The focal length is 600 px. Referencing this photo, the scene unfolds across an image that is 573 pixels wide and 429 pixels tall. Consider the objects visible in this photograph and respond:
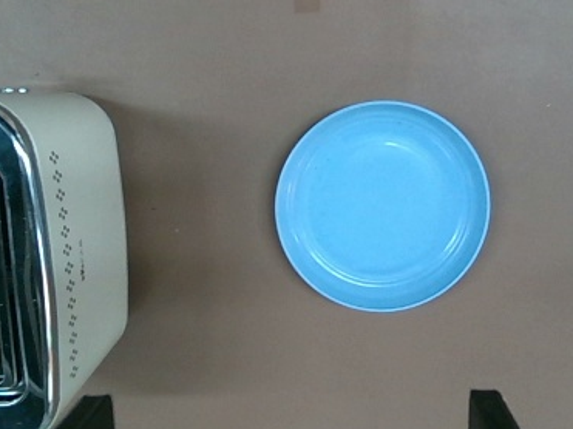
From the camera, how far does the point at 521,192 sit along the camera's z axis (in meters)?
0.56

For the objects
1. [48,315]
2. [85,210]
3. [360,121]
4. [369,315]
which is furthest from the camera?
[369,315]

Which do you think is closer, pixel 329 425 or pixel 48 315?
pixel 48 315

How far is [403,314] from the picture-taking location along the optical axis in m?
0.59

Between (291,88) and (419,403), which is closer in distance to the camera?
(291,88)

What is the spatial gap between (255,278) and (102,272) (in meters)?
0.15

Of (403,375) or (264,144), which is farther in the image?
(403,375)

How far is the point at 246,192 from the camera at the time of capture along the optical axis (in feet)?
1.88

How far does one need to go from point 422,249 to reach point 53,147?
0.34 metres

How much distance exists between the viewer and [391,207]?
56.3cm

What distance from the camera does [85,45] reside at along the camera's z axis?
0.55m

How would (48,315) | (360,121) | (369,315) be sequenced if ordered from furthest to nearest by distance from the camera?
1. (369,315)
2. (360,121)
3. (48,315)

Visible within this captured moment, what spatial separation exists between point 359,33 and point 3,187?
1.055ft

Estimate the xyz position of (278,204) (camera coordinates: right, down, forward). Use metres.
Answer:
(-0.006, -0.010, 0.550)

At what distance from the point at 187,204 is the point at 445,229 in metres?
0.25

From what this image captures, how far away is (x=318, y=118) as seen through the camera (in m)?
0.56

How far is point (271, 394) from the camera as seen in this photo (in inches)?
24.18

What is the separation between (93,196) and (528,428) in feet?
1.58

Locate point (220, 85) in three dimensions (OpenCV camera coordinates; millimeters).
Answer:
(-61, -119, 553)

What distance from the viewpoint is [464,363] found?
0.60 m

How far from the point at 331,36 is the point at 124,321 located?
327 millimetres

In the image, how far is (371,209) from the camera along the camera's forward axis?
0.56 meters

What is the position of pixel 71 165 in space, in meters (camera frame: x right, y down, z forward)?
(-0.156, -0.036, 0.449)
